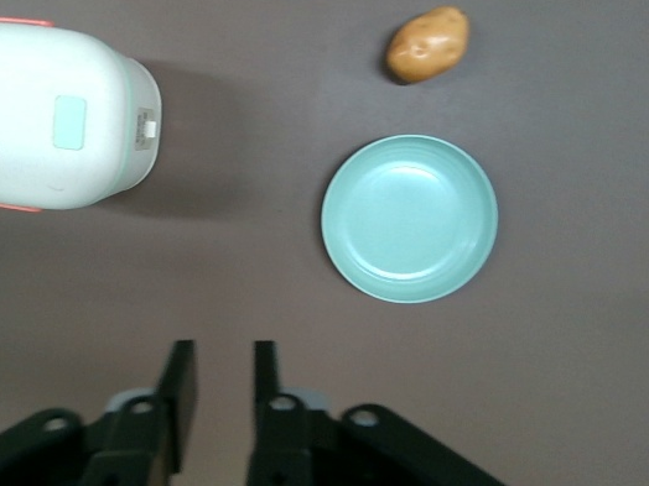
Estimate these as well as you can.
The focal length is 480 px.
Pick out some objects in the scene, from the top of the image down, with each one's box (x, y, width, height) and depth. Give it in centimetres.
- brown potato: [386, 6, 83, 77]; 49.8 cm
- turquoise plate: [321, 135, 177, 168]; 56.4 cm

